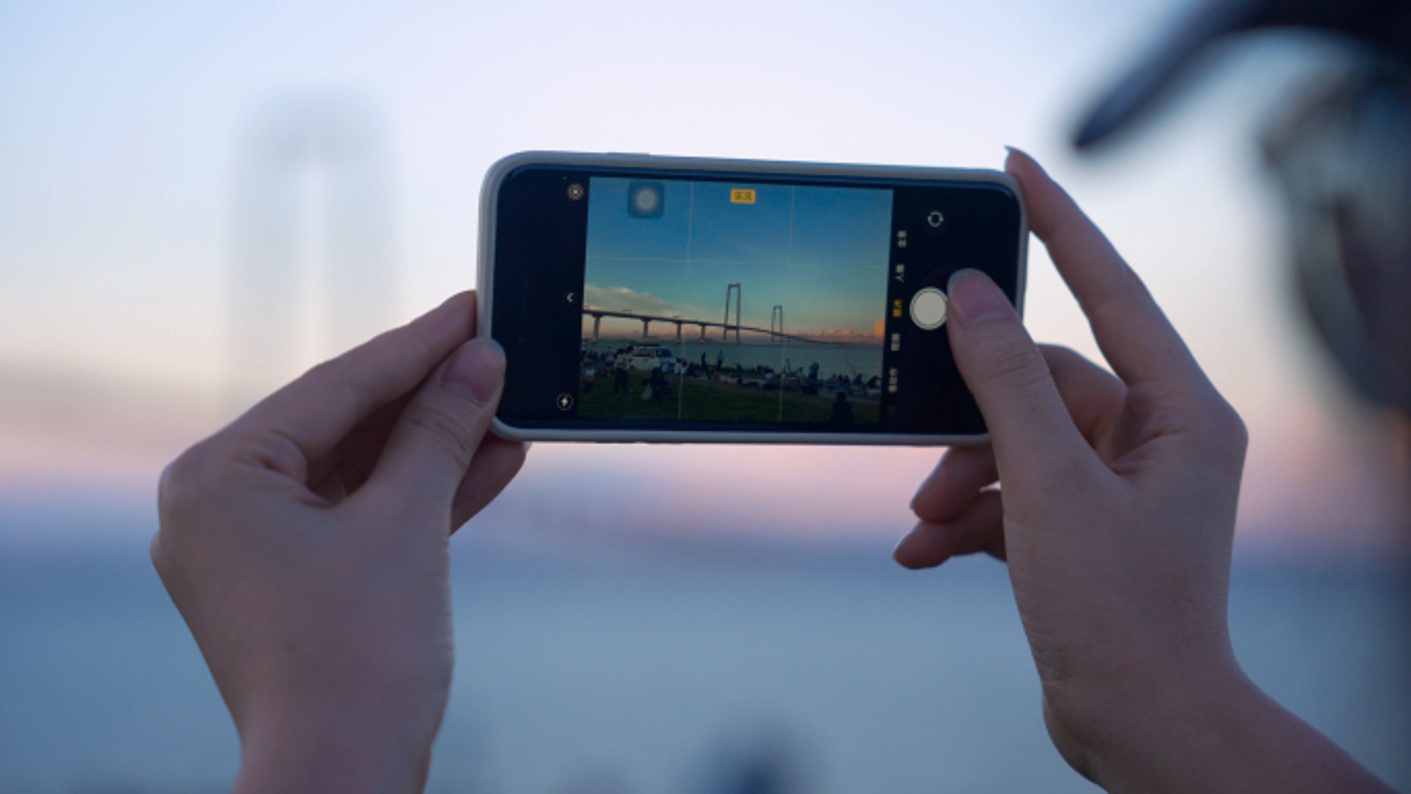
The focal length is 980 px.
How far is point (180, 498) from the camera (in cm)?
18.3
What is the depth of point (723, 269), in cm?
25.6
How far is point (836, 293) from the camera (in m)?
0.26
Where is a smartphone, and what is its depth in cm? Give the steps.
Location: (735, 298)
Endpoints: (479, 298), (1020, 298)
Span in the image = 1020 − 479 = 541 px
Real span ≈ 14.2 cm
Distance from the camera = focal length × real span / span in the image = 980 × 14.2 / 541 = 25.7 cm
